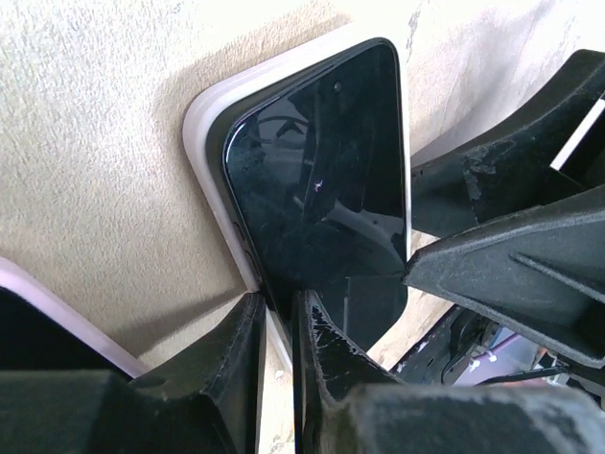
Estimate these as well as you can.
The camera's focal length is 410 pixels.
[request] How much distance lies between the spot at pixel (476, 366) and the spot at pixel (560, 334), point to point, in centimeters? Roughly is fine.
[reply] ~35cm.
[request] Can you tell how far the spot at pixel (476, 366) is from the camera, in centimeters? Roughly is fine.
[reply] ~46cm.
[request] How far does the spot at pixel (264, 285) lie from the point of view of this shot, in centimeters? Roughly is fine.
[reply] ~14cm.
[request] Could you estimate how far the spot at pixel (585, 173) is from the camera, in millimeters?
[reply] ~183mm.
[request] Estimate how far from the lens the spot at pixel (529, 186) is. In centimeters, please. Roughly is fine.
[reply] ~19cm.
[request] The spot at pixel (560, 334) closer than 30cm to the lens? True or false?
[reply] True.
